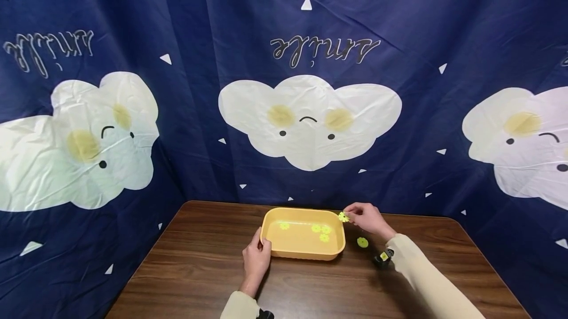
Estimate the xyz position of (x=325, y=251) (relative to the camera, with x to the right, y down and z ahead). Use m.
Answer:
(0.102, 0.303, 0.615)

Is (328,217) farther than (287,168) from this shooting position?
Yes

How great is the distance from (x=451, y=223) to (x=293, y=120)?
69.4 cm

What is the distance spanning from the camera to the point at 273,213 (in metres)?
0.701

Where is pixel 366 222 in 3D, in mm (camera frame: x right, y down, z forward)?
(195, 183, 539)

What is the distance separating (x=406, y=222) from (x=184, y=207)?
809mm

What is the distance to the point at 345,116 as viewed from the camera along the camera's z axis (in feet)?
1.723

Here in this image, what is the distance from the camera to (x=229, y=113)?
1.814 feet

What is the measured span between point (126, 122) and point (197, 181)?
0.942ft

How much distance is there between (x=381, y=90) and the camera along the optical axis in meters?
0.477

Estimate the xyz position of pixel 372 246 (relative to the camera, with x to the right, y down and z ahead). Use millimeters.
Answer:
(256, 308, 661)

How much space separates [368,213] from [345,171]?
0.526ft

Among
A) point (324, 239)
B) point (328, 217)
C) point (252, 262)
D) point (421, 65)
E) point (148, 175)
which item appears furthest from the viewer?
point (328, 217)

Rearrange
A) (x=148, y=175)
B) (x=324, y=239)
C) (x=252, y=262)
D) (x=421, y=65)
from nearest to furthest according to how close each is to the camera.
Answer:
(x=421, y=65) < (x=252, y=262) < (x=148, y=175) < (x=324, y=239)

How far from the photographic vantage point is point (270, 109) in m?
0.537

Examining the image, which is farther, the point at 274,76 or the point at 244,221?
the point at 244,221

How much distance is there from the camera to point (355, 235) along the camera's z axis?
69.5 centimetres

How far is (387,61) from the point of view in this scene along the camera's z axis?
0.442m

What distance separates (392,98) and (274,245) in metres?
0.544

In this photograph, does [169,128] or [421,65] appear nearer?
[421,65]

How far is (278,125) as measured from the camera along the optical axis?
0.565 meters

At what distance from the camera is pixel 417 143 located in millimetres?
590

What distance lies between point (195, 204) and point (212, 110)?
43.4 centimetres
